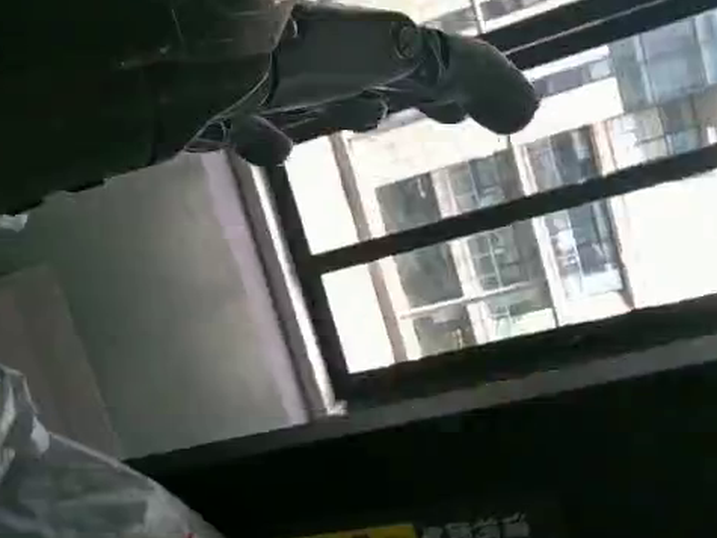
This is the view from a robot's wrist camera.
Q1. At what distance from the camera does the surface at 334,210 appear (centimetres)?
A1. 286.6 cm

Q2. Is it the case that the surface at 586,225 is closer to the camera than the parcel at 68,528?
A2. No

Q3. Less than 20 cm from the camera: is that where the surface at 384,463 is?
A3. No

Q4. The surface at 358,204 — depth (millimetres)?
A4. 2826 mm

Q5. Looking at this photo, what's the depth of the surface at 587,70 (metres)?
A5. 2.437 m

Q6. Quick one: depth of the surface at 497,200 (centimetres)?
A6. 262.9 cm

